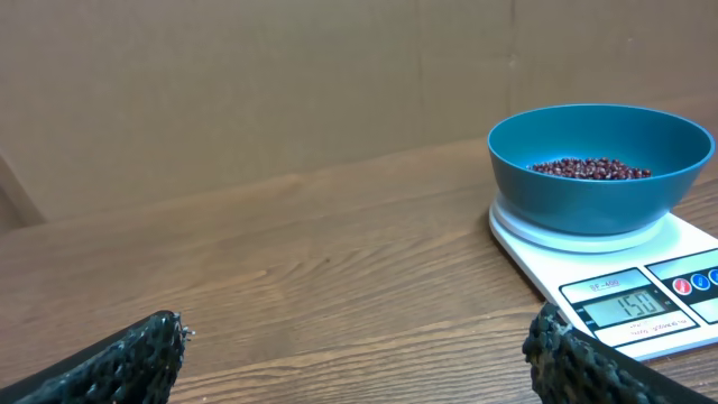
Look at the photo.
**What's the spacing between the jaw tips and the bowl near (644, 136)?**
0.383 meters

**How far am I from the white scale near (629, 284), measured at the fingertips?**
0.276 meters

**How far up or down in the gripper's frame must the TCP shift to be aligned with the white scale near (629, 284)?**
0.105 meters down

